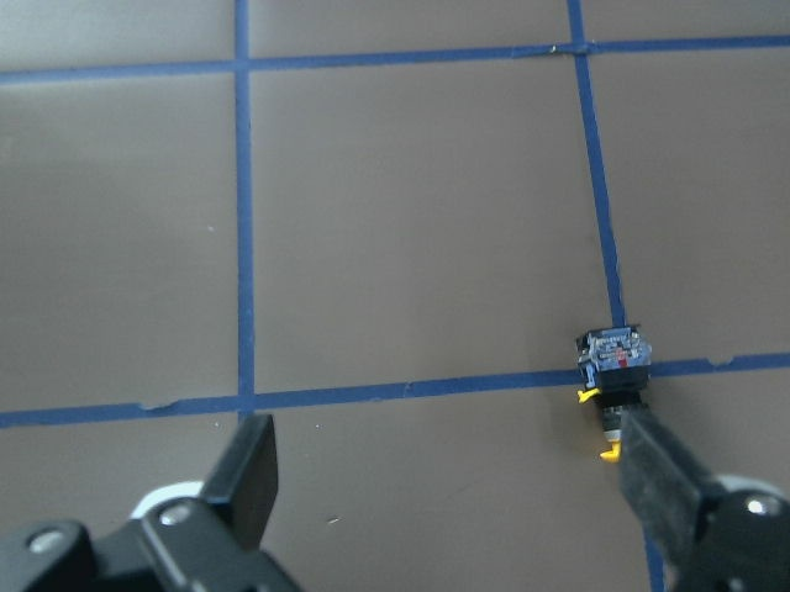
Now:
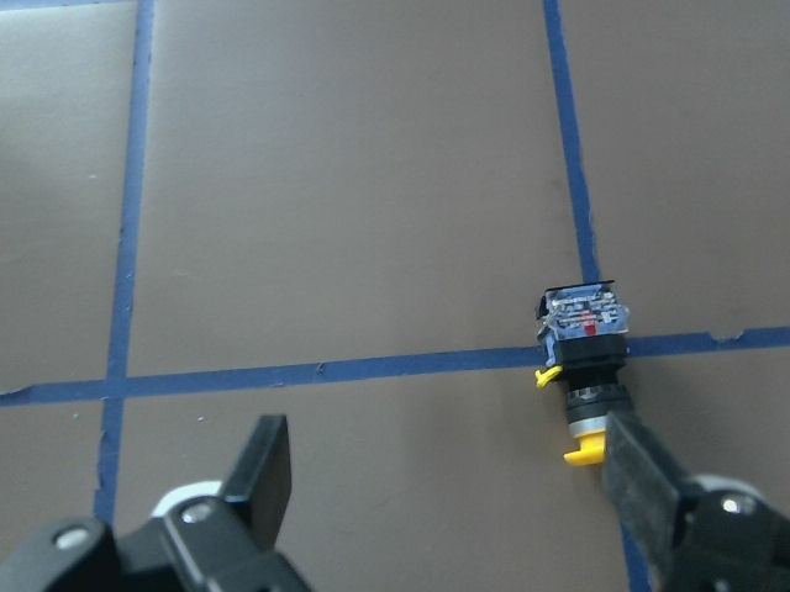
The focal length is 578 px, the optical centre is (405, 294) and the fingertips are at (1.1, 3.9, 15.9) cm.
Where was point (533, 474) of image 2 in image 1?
[576, 467]
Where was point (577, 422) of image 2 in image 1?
[611, 431]
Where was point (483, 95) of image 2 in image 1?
[531, 162]
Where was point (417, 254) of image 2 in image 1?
[481, 295]
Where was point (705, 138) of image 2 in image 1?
[711, 202]
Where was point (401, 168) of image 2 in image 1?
[466, 223]
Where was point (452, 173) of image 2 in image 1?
[507, 228]
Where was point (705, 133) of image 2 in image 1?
[711, 198]
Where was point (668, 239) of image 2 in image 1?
[678, 284]
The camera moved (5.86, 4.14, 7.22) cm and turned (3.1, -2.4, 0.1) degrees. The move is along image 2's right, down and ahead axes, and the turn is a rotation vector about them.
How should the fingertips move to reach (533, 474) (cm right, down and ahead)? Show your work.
Same point in image 1: (576, 467)
Lens distortion: small
With the camera's turn undone = (576, 467) rotated by (-3.1, 2.4, -0.1) degrees = (606, 504)
Parallax in x = 606 - 533 = 73 px
Pixels from centre = 606 - 405 = 201 px
Depth = (focal length * move right - pixels from centre * move ahead) / parallax = (578 * 5.86 - 201 * 7.22) / 73 = (3387.08 - 1451.22) / 73 = 1935.86 / 73 = 26.5 cm
Right of the camera = (x - centre x) * depth / focal length = (533 - 405) * 26.5 / 578 = 5.9 cm
Down from the camera = (y - centre y) * depth / focal length = (474 - 294) * 26.5 / 578 = 8.3 cm
Offset = (right, down, depth) - fingertips = (5.9, 8.3, 26.5) - (1.1, 3.9, 15.9) = (4.8, 4.4, 10.6) cm
If I closed now, would that point be between the fingertips? no
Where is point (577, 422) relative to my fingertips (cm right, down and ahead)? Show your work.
Same point in image 1: (611, 431)
Lens distortion: small
With the camera's turn undone = (611, 431) rotated by (-3.1, 2.4, -0.1) degrees = (642, 467)
Parallax in x = 642 - 577 = 65 px
Pixels from centre = 642 - 405 = 237 px
Depth = (focal length * move right - pixels from centre * move ahead) / parallax = (578 * 5.86 - 237 * 7.22) / 65 = (3387.08 - 1711.14) / 65 = 1675.94 / 65 = 25.8 cm
Right of the camera = (x - centre x) * depth / focal length = (577 - 405) * 25.8 / 578 = 7.7 cm
Down from the camera = (y - centre y) * depth / focal length = (422 - 294) * 25.8 / 578 = 5.7 cm
Offset = (right, down, depth) - fingertips = (7.7, 5.7, 25.8) - (1.1, 3.9, 15.9) = (6.6, 1.8, 9.9) cm
If I closed now, would that point be between the fingertips? no
